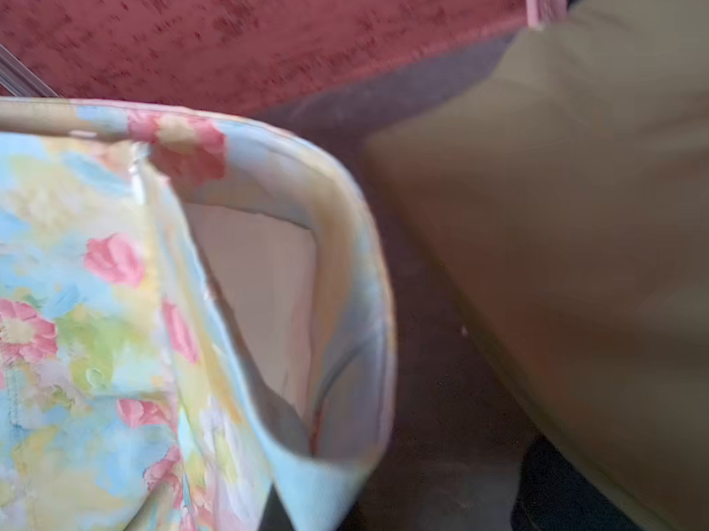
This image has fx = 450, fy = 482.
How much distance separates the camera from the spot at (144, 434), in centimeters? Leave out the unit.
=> 25.0
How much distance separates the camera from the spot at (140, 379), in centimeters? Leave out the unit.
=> 23.5
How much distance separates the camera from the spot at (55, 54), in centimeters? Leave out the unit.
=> 61.2
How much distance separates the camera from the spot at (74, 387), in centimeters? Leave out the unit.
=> 23.0
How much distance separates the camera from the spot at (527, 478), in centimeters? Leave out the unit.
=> 19.0
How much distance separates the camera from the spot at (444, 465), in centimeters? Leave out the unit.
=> 27.5
